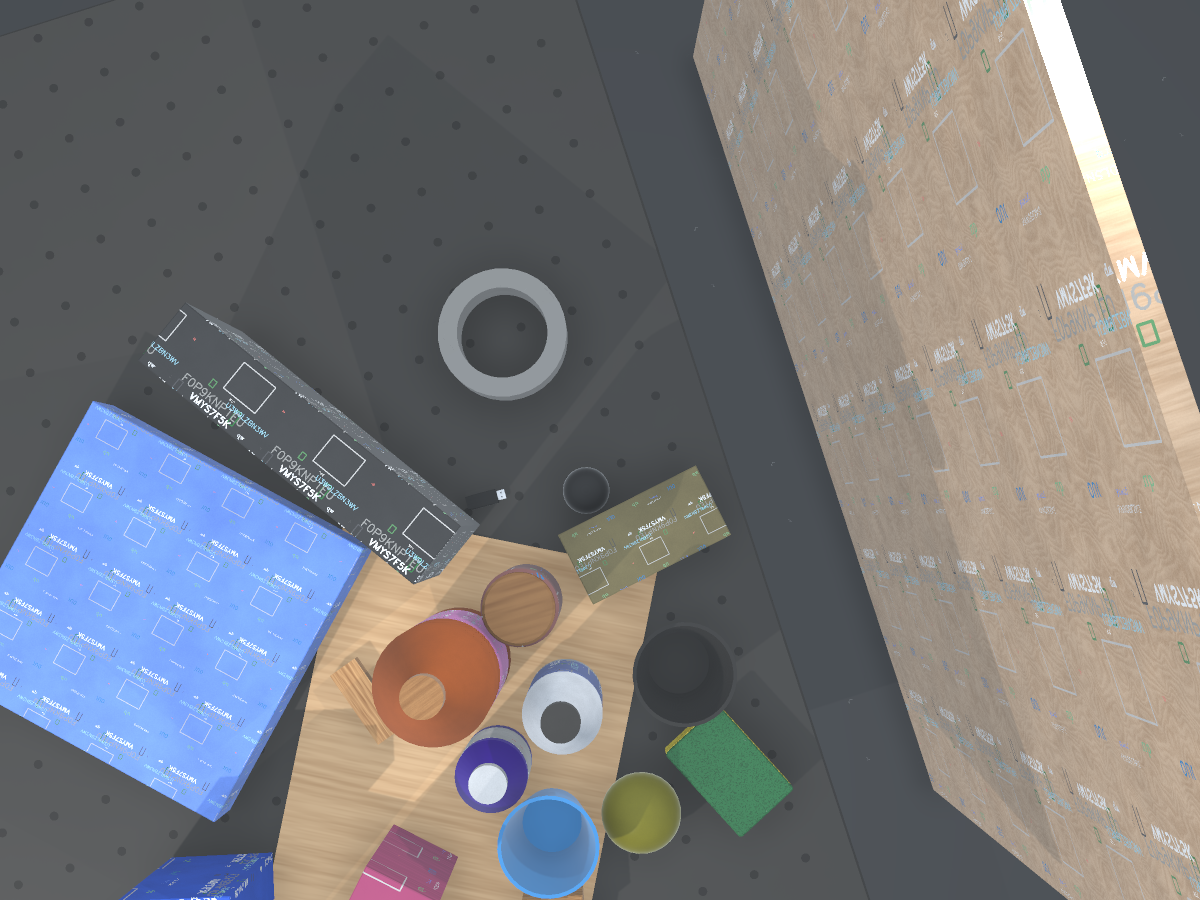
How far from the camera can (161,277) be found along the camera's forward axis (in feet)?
4.78

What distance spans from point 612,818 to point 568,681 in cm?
15.4

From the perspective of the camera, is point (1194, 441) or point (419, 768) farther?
point (419, 768)

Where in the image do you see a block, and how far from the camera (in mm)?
(361,697), 1424 mm

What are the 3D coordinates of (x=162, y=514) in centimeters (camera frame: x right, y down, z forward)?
(-36.1, 5.3, 138.6)

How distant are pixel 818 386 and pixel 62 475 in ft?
3.52

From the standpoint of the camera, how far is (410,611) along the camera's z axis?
4.738ft

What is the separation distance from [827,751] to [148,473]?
121.2 centimetres

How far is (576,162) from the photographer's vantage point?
4.794ft

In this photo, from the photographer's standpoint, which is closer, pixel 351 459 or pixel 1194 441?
pixel 1194 441

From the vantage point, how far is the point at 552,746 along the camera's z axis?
1.29 m

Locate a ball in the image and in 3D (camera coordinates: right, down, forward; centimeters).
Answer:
(586, 490), at (-1.1, 3.4, 141.0)

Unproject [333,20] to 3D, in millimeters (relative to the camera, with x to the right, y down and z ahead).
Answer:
(-232, -375, 1466)

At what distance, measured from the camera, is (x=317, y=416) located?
4.094 ft

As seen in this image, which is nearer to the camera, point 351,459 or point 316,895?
point 351,459

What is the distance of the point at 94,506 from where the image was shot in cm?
138.7

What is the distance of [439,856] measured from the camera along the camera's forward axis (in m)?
1.40

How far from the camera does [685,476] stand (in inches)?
54.19

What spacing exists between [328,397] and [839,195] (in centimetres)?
54.9
